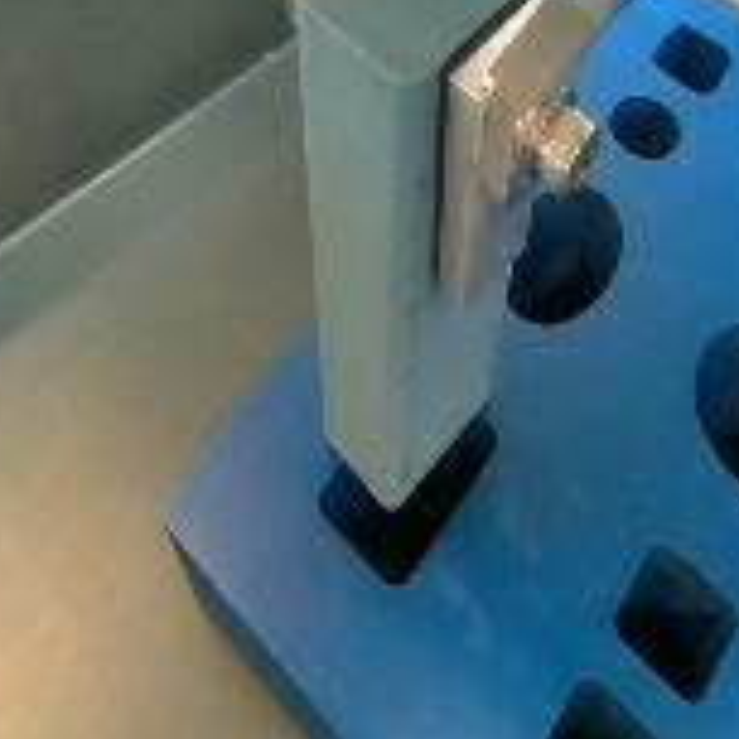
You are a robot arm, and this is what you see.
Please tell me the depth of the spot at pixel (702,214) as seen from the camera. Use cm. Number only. 22.6
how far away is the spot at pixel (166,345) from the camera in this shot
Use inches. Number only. 10.6
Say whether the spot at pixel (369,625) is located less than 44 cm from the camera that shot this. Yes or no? yes
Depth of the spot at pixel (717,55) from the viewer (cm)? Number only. 25.9
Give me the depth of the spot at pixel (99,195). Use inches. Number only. 11.8
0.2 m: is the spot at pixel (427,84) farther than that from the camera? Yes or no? no
